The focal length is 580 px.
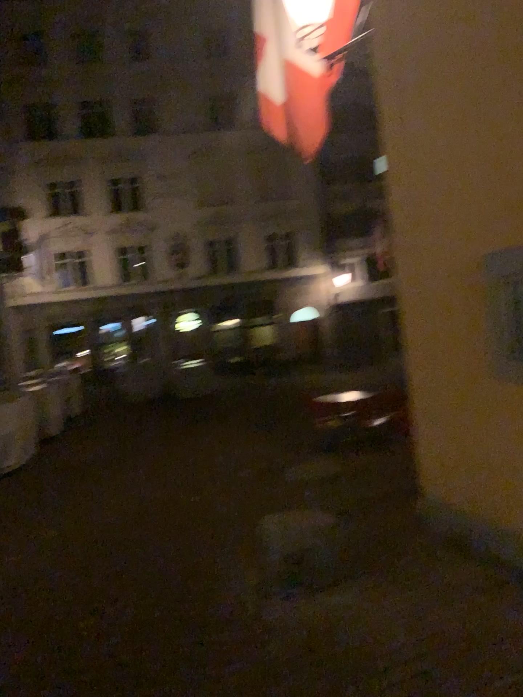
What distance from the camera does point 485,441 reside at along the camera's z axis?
3426 mm

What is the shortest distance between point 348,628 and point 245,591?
2.78ft

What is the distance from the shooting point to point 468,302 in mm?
3389

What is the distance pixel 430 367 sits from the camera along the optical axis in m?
3.81

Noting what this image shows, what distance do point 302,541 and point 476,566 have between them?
3.39ft

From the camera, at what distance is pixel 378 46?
155 inches

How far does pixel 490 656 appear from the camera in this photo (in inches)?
101

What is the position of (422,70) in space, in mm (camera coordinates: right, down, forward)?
(979, -1633, 3510)

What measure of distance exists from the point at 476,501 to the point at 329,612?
1152mm

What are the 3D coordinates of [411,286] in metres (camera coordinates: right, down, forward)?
(1.02, -0.37, 3.92)

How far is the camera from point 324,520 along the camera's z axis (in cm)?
370

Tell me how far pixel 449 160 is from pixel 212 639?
295 cm

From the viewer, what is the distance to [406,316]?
4.02m

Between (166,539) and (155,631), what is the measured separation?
1387mm

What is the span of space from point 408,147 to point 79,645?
3.50 meters

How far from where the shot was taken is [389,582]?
340 centimetres

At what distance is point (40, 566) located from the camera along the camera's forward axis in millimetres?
4188

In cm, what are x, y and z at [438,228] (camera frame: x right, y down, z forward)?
(109, -69, 355)
